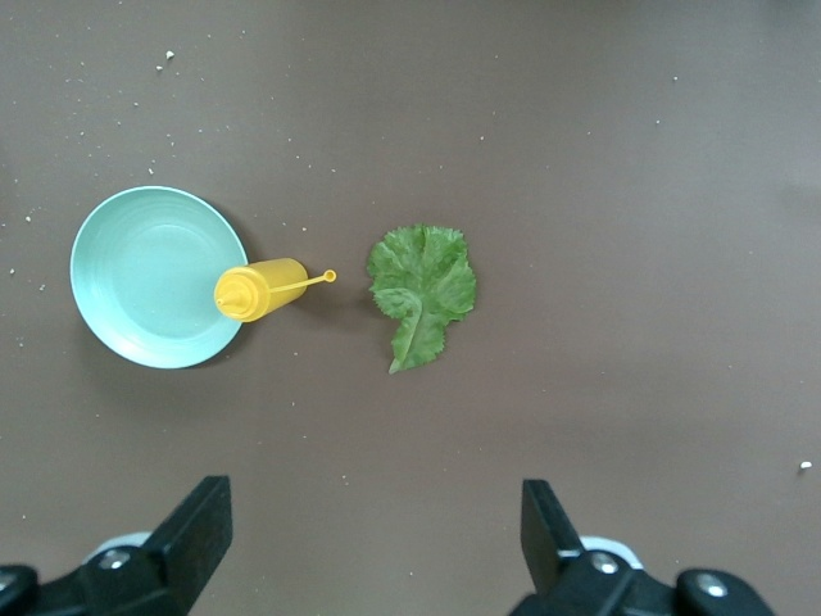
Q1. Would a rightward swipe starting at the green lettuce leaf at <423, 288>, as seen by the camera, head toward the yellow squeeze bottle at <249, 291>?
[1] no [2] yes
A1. 1

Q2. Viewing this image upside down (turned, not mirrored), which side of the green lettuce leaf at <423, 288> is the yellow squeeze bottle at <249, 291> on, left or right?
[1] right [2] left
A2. 1

